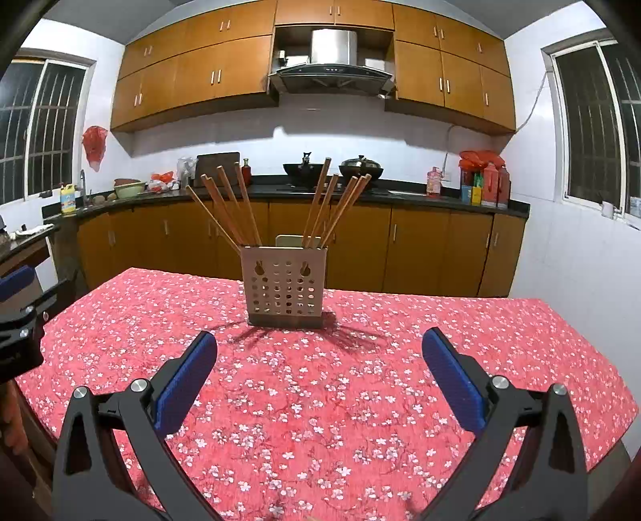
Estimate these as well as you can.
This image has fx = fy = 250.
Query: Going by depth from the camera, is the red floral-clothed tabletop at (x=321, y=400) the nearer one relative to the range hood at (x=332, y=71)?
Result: yes
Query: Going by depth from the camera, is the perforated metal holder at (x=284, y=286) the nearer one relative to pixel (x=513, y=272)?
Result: yes
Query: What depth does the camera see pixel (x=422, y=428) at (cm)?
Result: 21.7
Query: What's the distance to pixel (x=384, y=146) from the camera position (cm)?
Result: 185.1
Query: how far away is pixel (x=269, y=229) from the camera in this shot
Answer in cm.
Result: 153.1
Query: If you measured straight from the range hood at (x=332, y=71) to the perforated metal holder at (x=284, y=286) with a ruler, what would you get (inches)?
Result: 63.0
